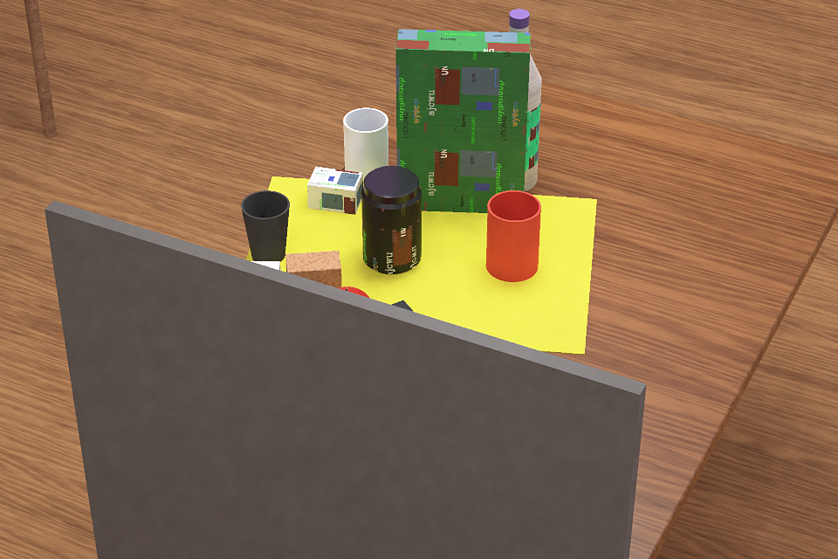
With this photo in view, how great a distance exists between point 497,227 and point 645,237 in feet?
0.89

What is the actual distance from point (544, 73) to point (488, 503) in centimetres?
229.6

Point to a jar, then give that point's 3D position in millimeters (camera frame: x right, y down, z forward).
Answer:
(391, 220), at (-40, -86, 2720)

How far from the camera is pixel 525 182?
9.678ft

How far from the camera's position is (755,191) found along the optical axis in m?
2.96

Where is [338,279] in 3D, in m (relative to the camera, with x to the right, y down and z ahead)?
(-0.117, -0.001, 2.719)

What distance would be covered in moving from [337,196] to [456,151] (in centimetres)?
20.1

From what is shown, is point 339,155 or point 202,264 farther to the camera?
point 339,155

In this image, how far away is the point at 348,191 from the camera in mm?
2882

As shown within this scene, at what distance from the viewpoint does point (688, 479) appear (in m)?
2.45

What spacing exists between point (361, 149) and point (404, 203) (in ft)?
0.82

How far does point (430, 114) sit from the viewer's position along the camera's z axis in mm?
2803

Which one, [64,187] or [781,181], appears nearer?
[781,181]

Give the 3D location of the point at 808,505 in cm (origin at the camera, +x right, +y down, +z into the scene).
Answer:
(67.8, 39.2, 325.6)

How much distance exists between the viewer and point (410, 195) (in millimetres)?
2711

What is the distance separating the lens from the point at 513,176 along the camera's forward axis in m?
2.87

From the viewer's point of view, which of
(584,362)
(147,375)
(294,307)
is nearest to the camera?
(294,307)

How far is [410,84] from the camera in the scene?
9.095ft

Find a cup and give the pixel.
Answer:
(266, 224)
